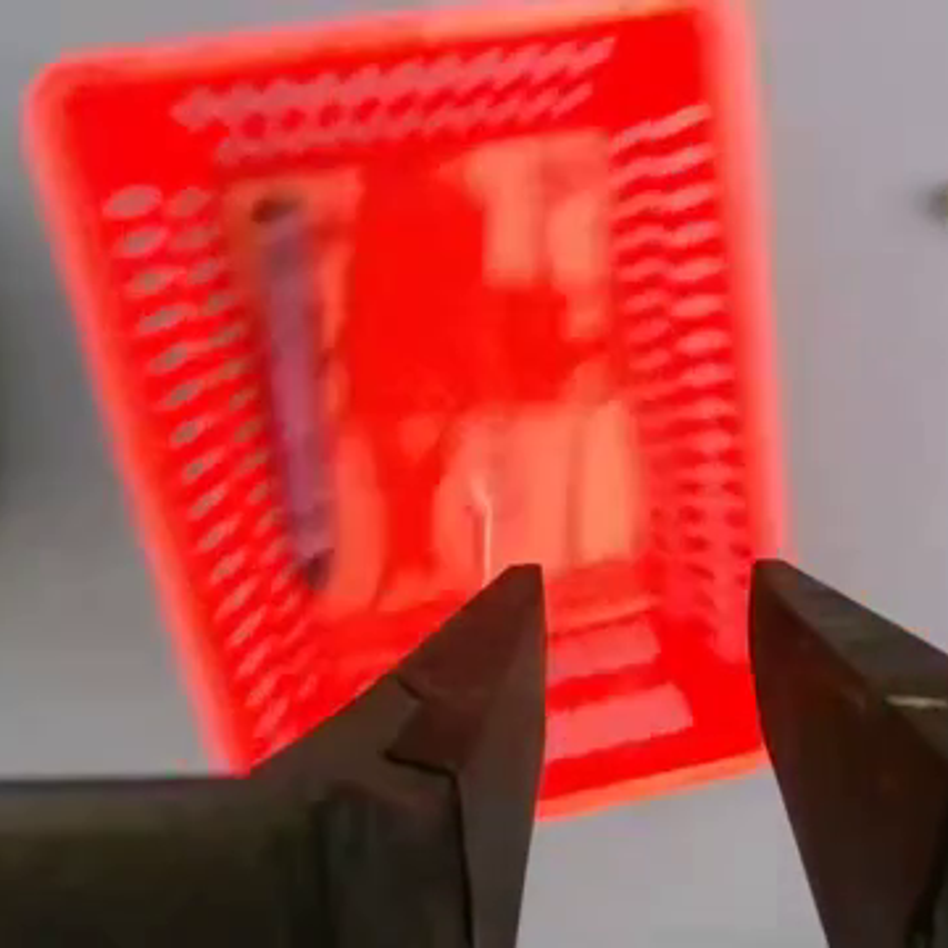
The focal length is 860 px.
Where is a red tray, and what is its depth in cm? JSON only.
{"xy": [646, 159], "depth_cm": 17.5}
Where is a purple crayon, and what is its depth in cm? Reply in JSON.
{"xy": [290, 372], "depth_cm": 19.4}
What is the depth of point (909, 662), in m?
0.077
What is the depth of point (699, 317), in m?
0.171
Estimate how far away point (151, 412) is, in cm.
15.1
